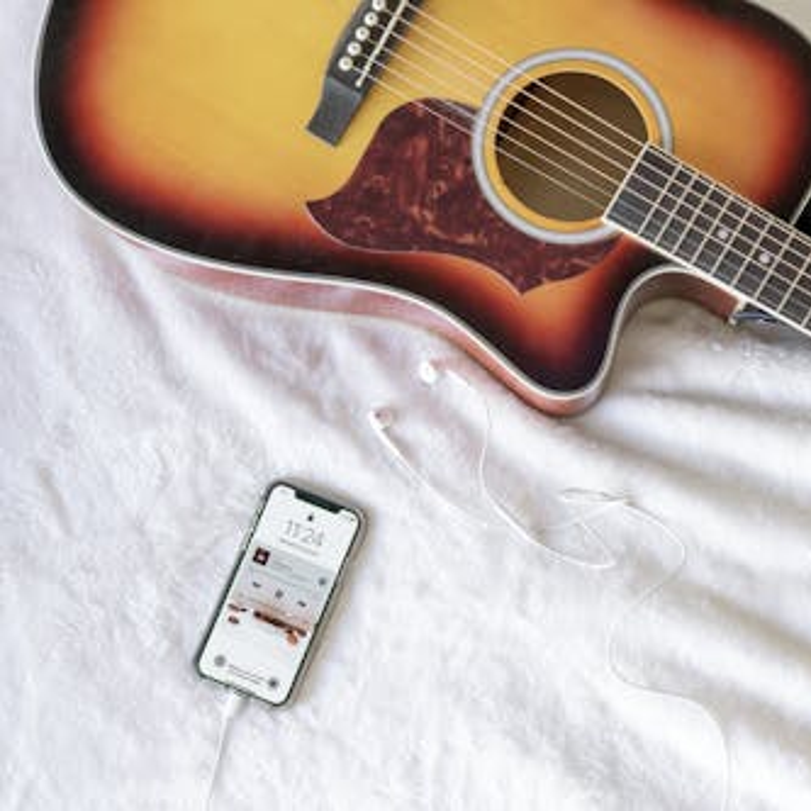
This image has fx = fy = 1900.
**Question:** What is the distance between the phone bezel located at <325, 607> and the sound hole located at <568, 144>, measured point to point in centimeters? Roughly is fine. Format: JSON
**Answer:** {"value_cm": 35}

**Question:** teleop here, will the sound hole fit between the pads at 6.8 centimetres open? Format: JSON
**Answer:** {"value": false}

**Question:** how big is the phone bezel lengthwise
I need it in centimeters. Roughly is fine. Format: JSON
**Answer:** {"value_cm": 14}

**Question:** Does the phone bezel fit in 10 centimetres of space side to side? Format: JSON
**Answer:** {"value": true}

